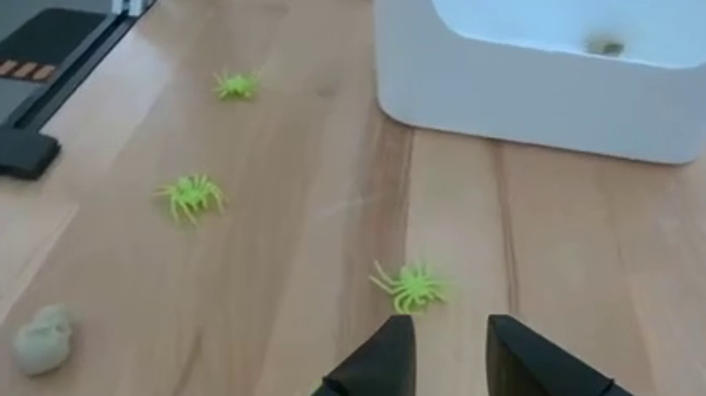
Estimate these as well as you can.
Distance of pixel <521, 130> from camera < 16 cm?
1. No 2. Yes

1. No

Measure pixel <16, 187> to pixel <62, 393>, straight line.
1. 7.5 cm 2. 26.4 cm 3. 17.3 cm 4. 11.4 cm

4. 11.4 cm

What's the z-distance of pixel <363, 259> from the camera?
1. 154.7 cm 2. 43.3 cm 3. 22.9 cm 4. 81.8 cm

3. 22.9 cm

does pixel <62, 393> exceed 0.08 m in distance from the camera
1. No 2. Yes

2. Yes

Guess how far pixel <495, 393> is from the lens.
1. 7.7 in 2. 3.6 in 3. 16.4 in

2. 3.6 in

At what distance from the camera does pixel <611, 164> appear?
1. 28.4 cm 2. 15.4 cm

1. 28.4 cm

